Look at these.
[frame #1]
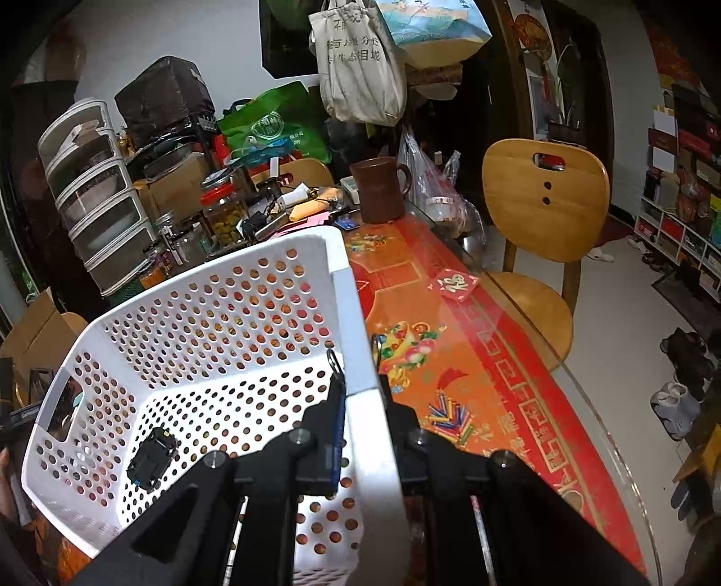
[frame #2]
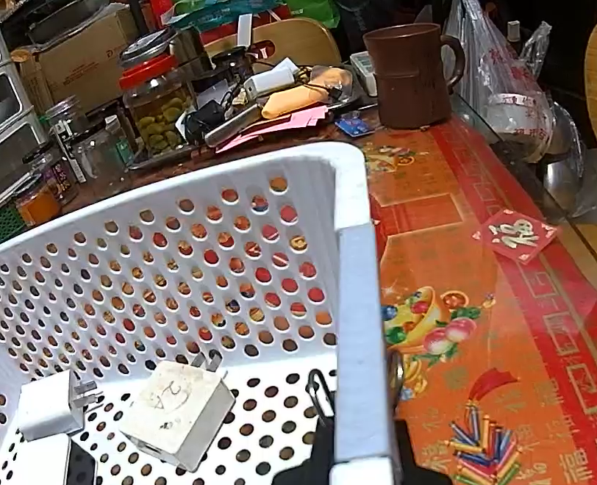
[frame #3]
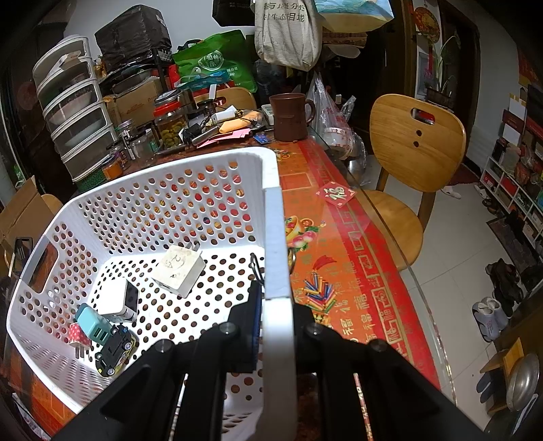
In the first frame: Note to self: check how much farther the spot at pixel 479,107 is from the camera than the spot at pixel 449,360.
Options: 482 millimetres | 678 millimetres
482 millimetres

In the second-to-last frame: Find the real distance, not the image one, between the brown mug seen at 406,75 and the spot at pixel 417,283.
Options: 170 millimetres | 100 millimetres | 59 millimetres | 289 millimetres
289 millimetres

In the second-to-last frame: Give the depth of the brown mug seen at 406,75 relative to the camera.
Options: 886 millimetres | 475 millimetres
475 millimetres

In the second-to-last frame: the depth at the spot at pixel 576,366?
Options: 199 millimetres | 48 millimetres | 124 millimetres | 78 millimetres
199 millimetres

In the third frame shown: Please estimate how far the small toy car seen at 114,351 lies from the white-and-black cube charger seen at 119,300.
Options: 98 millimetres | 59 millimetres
59 millimetres

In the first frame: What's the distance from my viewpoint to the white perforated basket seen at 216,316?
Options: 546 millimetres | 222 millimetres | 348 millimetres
222 millimetres

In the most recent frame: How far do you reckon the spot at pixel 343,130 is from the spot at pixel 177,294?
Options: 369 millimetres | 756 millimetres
756 millimetres

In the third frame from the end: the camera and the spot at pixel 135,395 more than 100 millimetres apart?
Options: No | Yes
Yes

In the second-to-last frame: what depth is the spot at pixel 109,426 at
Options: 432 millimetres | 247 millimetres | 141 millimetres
247 millimetres

